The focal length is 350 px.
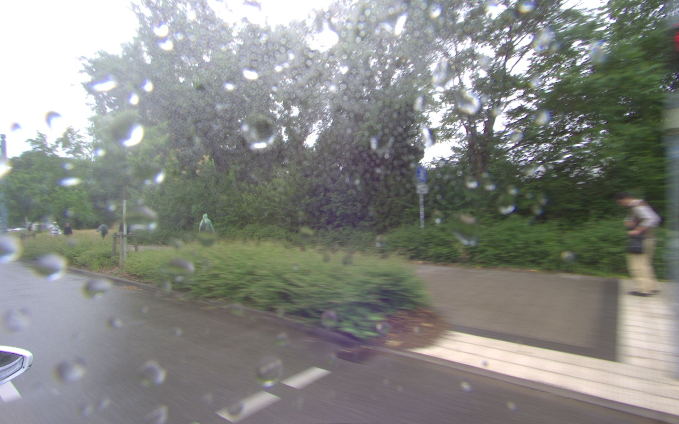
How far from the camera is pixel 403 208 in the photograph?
1319 centimetres

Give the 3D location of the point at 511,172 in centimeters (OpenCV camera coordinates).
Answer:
(541, -139, 1096)

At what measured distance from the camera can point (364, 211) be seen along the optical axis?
14.1 m

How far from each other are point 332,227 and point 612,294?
10.8 metres

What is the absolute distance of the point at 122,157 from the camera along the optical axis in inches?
455

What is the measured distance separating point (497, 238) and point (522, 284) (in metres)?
2.25

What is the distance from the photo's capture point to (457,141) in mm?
19468

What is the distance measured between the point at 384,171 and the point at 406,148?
1.54 metres

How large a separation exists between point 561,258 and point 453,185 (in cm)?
477

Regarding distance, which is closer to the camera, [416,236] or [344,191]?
[416,236]

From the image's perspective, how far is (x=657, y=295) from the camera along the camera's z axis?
6.27m

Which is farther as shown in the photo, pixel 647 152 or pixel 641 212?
pixel 647 152

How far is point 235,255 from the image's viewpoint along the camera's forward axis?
7011 millimetres

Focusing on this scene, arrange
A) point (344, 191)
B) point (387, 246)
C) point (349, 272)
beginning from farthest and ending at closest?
point (344, 191) → point (387, 246) → point (349, 272)

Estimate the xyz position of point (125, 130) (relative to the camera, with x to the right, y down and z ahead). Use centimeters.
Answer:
(-702, -277, 1135)

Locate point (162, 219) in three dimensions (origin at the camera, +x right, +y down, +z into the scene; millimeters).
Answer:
(-11656, 98, 22751)

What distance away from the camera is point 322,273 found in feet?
17.9

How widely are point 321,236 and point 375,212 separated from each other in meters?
2.51

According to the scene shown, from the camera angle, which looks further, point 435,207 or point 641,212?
point 435,207

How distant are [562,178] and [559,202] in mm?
1055

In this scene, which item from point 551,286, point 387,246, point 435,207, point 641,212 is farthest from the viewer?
point 435,207

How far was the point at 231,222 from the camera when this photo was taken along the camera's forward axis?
1801 centimetres

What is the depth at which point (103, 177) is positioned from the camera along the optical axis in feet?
35.4
